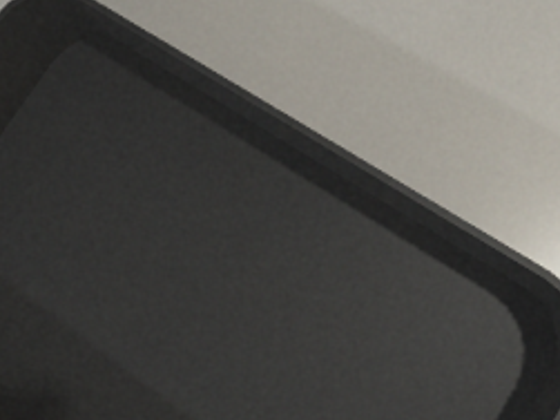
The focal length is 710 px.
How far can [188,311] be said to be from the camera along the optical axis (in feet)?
0.946

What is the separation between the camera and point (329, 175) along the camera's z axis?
28.7cm

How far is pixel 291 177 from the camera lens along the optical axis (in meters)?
0.290

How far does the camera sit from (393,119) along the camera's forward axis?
29.0 cm

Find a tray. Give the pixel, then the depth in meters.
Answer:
[199, 327], 0.286 meters

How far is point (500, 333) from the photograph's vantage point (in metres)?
0.265

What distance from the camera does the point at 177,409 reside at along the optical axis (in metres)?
0.282
